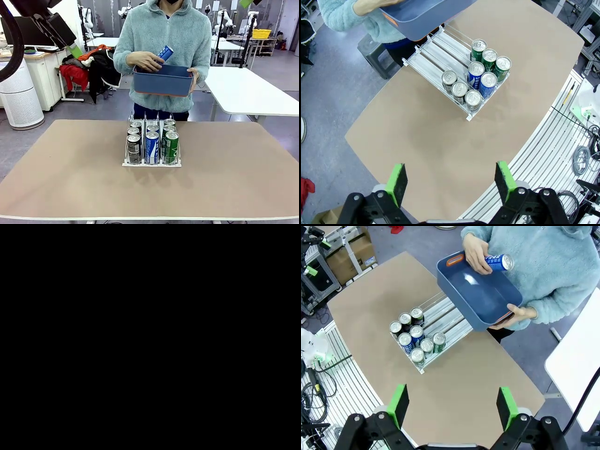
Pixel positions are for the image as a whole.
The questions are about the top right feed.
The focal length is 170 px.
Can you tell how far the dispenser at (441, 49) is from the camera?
~69.1cm
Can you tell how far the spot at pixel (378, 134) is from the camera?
~65.2cm
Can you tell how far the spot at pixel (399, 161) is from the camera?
~62.4cm
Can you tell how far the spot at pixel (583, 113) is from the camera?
~68.8cm
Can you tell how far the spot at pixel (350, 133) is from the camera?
~66.7cm
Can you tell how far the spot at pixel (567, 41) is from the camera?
~65.6cm
